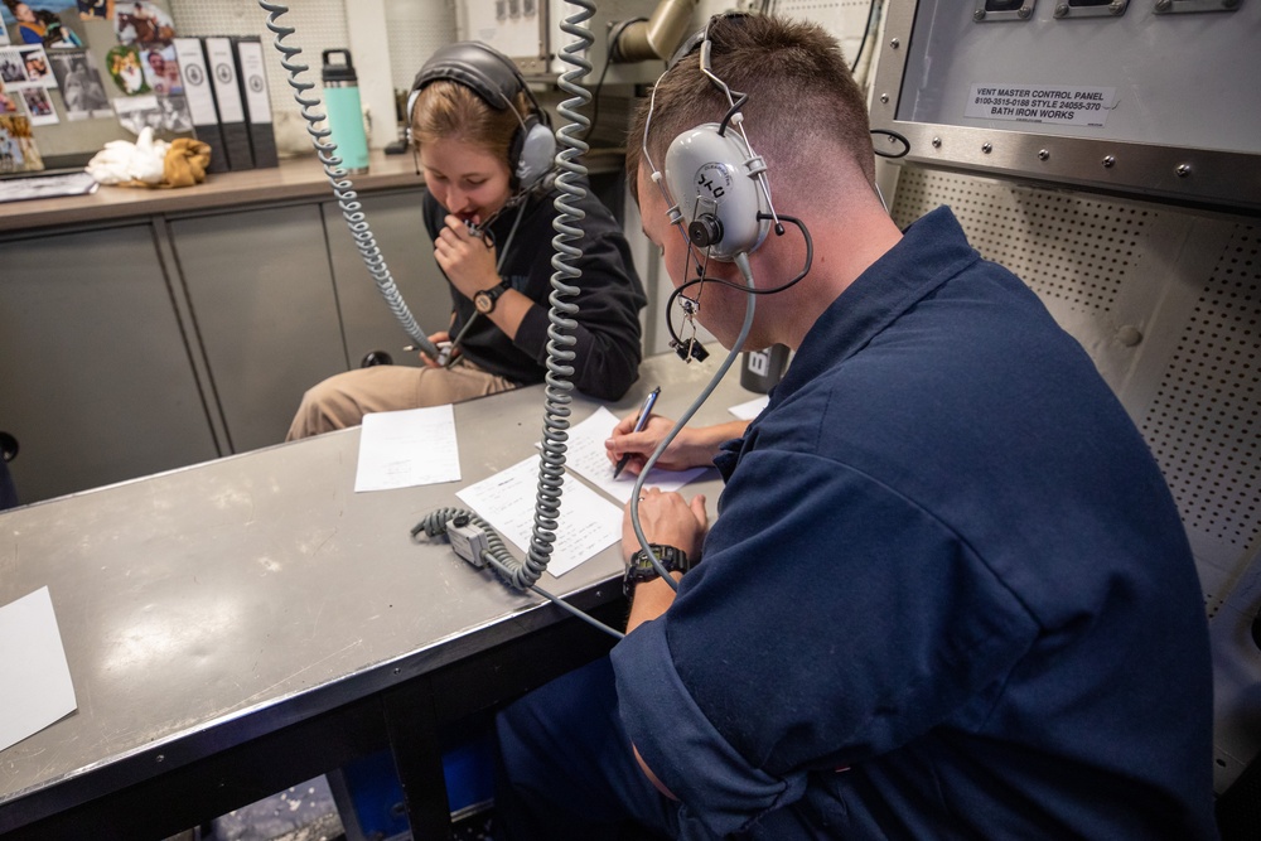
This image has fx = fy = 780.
### What's the actual width across the teal water bottle in inches?
3.3 inches

### Of the teal water bottle and the headset headband seen at (x=476, y=75), which one is farther from the camera?
The teal water bottle, by depth.

### Set the gripper width for the handwritten note seen at (x=518, y=515): how wide is it in inches?
7.6 inches, roughly.

### depth of the woman with headset seen at (x=494, y=254)
Give it in inches.
I'd say 49.6 inches.

### I need the width of the pen in hand seen at (x=638, y=426). Give it in inches.
0.4 inches wide.

### how far between the handwritten note seen at (x=518, y=515) and the pen in hand seen at (x=638, y=426)
Give it in inches.
Looks like 8.1 inches.

### Which is farther out, the aviation headset seen at (x=714, y=174) or the handwritten note seen at (x=518, y=515)?
The handwritten note is the farther one.

